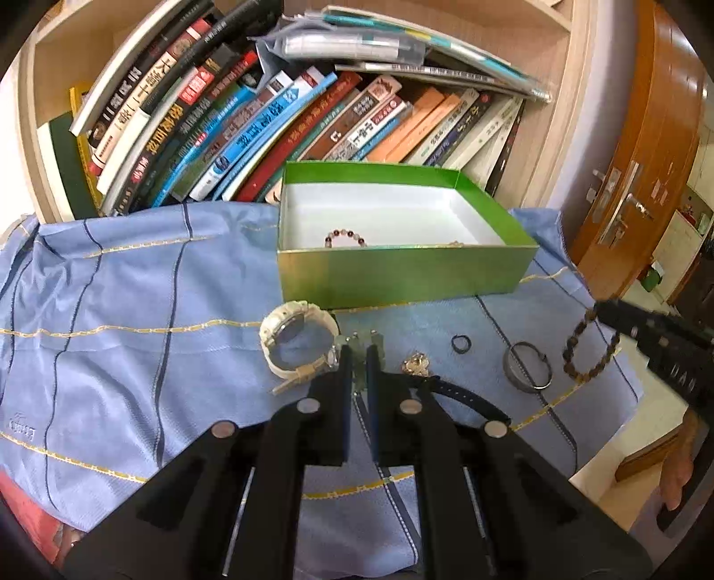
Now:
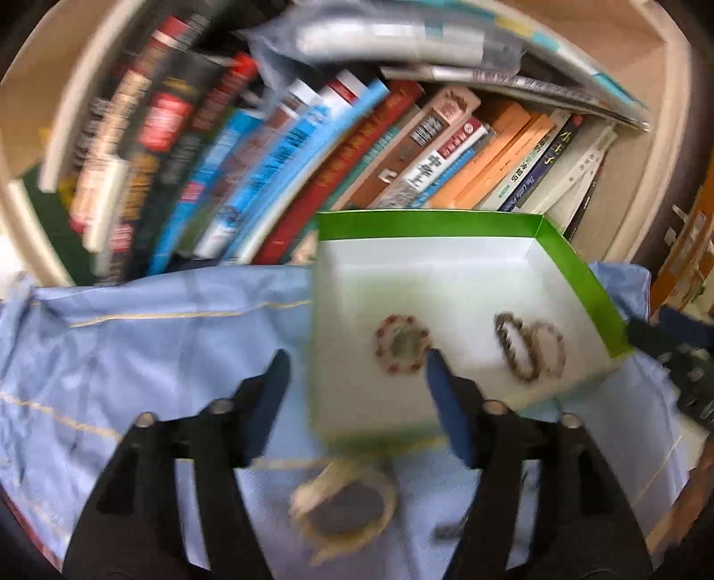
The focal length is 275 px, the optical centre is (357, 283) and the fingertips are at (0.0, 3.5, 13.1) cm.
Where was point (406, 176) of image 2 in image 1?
[349, 137]
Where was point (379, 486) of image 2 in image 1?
[327, 322]
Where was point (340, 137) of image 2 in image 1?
[304, 109]
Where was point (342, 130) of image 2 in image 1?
[306, 104]
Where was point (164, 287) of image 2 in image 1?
[164, 216]
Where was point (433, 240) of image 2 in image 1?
[370, 186]
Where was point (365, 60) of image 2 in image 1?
[324, 59]
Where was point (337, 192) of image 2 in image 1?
[299, 147]
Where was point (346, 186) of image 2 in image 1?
[306, 143]
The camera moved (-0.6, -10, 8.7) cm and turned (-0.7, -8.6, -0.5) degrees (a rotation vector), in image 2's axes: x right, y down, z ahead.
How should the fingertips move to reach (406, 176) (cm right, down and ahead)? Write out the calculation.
Same point in image 1: (349, 137)
Lens distortion: too large to triangulate
Depth by eye ≈ 24.2 cm
Right of the camera ≈ 4.6 cm
Down from the camera ≈ -10.1 cm
From the fingertips = (right, down, depth) - fingertips = (4.6, -10.1, 24.2) - (0.0, 3.5, 13.1) = (4.6, -13.6, 11.1) cm
Between the fingers? no
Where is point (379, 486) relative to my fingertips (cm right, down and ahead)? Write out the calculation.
Same point in image 1: (327, 322)
Lens distortion: too large to triangulate
Depth by eye ≈ 14.0 cm
Right of the camera ≈ 1.4 cm
Down from the camera ≈ 13.0 cm
From the fingertips = (right, down, depth) - fingertips = (1.4, 13.0, 14.0) - (0.0, 3.5, 13.1) = (1.4, 9.5, 0.9) cm
Between the fingers? no
